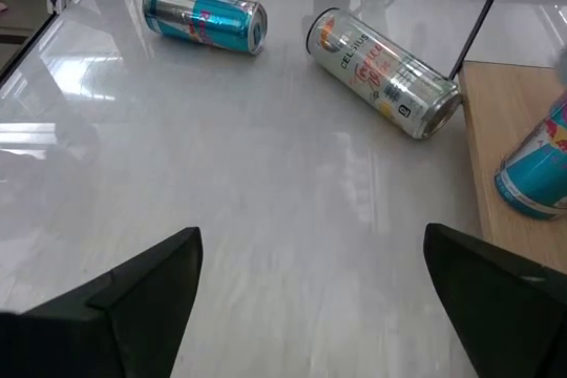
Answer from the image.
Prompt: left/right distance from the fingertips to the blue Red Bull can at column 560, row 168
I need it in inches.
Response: Centering the tool tip on the blue Red Bull can at column 560, row 168 calls for a sideways translation of 5.9 in to the right.

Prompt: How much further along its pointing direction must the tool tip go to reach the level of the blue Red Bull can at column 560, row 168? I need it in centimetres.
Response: Projected onto the approach axis, the distance from the fingertips to the blue Red Bull can at column 560, row 168 comes to 8.7 cm.

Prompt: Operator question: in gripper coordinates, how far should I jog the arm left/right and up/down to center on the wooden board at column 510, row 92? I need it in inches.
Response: To line the gripper up with the wooden board at column 510, row 92 in its own frame, it should move 7.5 in to the right and 1.2 in up.

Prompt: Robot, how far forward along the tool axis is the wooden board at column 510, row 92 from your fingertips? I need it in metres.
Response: The axial distance from the jaws to the wooden board at column 510, row 92 is 0.207 m.

